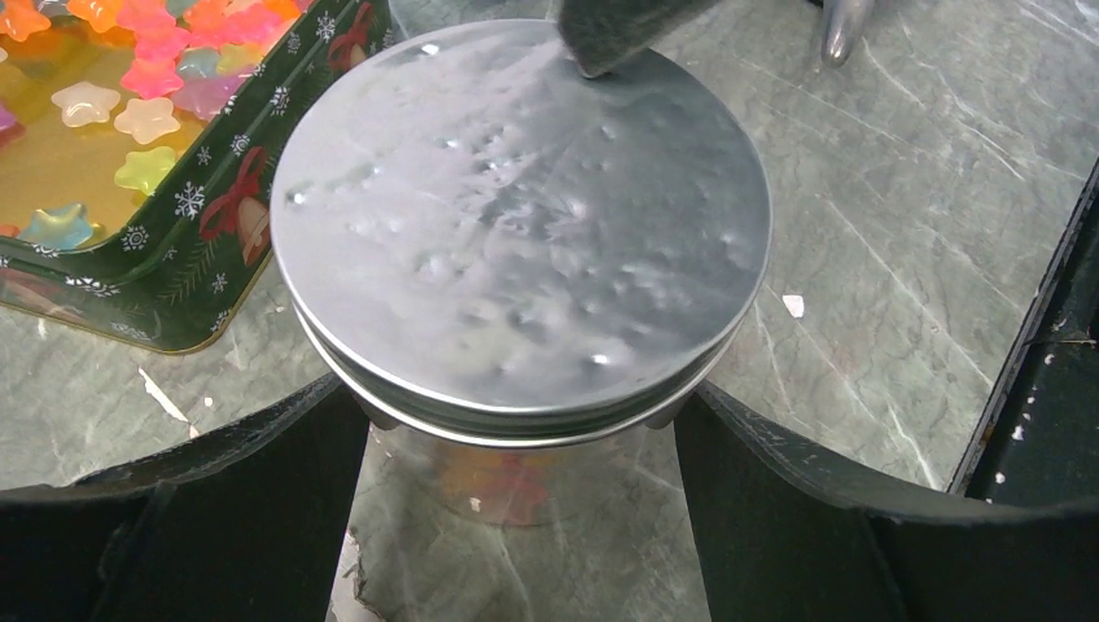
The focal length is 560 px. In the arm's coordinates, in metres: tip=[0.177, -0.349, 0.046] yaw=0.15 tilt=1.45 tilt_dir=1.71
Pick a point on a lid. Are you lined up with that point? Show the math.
Lid: at (517, 220)
Where the gripper would land if it went straight down: (525, 380)
Offset right in the picture: about -0.007 m
Offset up in the picture: about -0.005 m, ignoring height (the point only appears above the landing spot because of the viewpoint)
Picture right, in the arm's axes = (cos(yaw), sin(yaw)) = (cos(0.15), sin(0.15)) = (0.989, 0.149)
Picture up, in the arm's axes = (-sin(yaw), cos(yaw)) = (-0.149, 0.989)
Move = offset right * picture right + offset up * picture up = -0.007 * (0.989, 0.149) + (-0.005) * (-0.149, 0.989) = (-0.006, -0.006) m
Goal = tip + move = (0.177, -0.349) + (-0.006, -0.006) = (0.171, -0.355) m
Distance to move = sqrt((-0.006)^2 + (-0.006)^2) = 0.008 m
Lined up (within 0.02 m)? 0.008 < 0.02, so yes
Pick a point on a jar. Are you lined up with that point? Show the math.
Jar: at (506, 482)
Where the gripper would land if it went straight down: (525, 380)
Offset right in the picture: about -0.004 m
Offset up in the picture: about -0.033 m
Picture right, in the arm's axes = (cos(yaw), sin(yaw)) = (cos(0.15), sin(0.15)) = (0.989, 0.149)
Picture up, in the arm's axes = (-sin(yaw), cos(yaw)) = (-0.149, 0.989)
Move = offset right * picture right + offset up * picture up = -0.004 * (0.989, 0.149) + (-0.033) * (-0.149, 0.989) = (0.001, -0.033) m
Goal = tip + move = (0.177, -0.349) + (0.001, -0.033) = (0.178, -0.382) m
Distance to move = sqrt(0.001^2 + (-0.033)^2) = 0.033 m
Lined up (within 0.02 m)? 0.033 >= 0.02, so no
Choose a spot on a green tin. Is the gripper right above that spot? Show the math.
Green tin: at (156, 293)
Where the gripper would land if it went straight down: (525, 380)
Offset right in the picture: about -0.102 m
Offset up in the picture: about 0.019 m
Picture right, in the arm's axes = (cos(yaw), sin(yaw)) = (cos(0.15), sin(0.15)) = (0.989, 0.149)
Picture up, in the arm's axes = (-sin(yaw), cos(yaw)) = (-0.149, 0.989)
Move = offset right * picture right + offset up * picture up = -0.102 * (0.989, 0.149) + 0.019 * (-0.149, 0.989) = (-0.104, 0.004) m
Goal = tip + move = (0.177, -0.349) + (-0.104, 0.004) = (0.073, -0.345) m
Distance to move = sqrt((-0.104)^2 + 0.004^2) = 0.104 m
Lined up (within 0.02 m)? 0.104 >= 0.02, so no
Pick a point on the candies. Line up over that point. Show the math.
Candies: at (144, 117)
Where the gripper would land if it went straight down: (525, 380)
Offset right in the picture: about -0.147 m
Offset up in the picture: about 0.109 m
Picture right, in the arm's axes = (cos(yaw), sin(yaw)) = (cos(0.15), sin(0.15)) = (0.989, 0.149)
Picture up, in the arm's axes = (-sin(yaw), cos(yaw)) = (-0.149, 0.989)
Move = offset right * picture right + offset up * picture up = -0.147 * (0.989, 0.149) + 0.109 * (-0.149, 0.989) = (-0.162, 0.086) m
Goal = tip + move = (0.177, -0.349) + (-0.162, 0.086) = (0.015, -0.263) m
Distance to move = sqrt((-0.162)^2 + 0.086^2) = 0.183 m
Lined up to begin with (within 0.02 m)? 0.183 >= 0.02, so no
